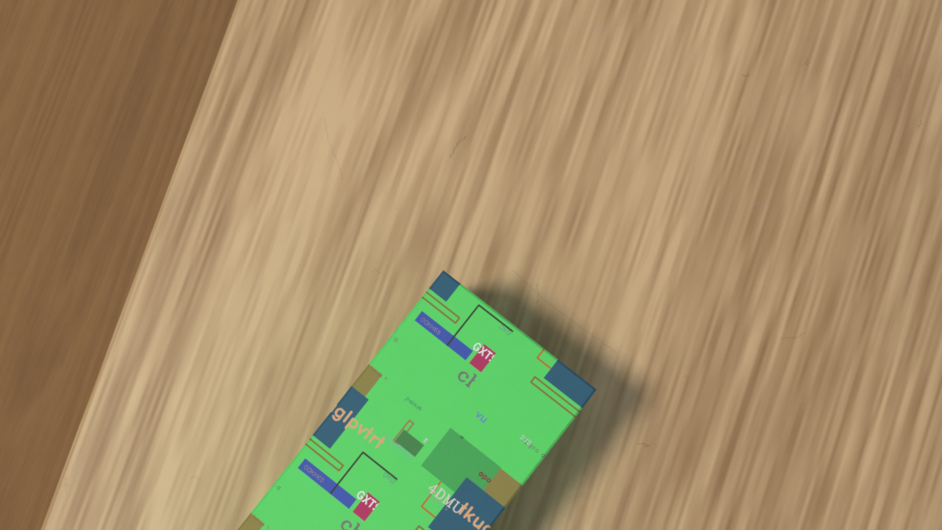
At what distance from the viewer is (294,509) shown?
0.554 meters

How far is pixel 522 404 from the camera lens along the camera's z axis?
0.559 meters

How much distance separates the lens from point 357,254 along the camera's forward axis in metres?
0.637

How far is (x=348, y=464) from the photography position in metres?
0.557

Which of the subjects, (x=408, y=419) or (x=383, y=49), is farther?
(x=383, y=49)

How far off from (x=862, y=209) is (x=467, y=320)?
7.42 inches

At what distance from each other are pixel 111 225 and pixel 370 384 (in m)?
0.821

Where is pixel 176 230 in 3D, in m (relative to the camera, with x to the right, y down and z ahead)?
(-0.125, -0.014, 0.638)

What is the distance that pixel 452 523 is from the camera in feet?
1.816

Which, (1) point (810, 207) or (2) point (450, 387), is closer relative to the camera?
(2) point (450, 387)

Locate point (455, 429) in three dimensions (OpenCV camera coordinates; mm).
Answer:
(-6, 61, 558)

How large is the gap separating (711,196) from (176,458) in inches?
9.84

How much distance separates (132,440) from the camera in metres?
0.626

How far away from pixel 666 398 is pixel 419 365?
0.401 feet

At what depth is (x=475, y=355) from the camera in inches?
22.12

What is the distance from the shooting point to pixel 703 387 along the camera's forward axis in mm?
629

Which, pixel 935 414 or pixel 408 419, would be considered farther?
pixel 935 414

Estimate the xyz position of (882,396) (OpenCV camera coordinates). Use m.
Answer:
(0.171, 0.055, 0.628)

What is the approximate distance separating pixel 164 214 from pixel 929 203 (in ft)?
1.064

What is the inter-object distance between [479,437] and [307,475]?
0.213 feet

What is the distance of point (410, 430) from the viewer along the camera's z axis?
558 millimetres
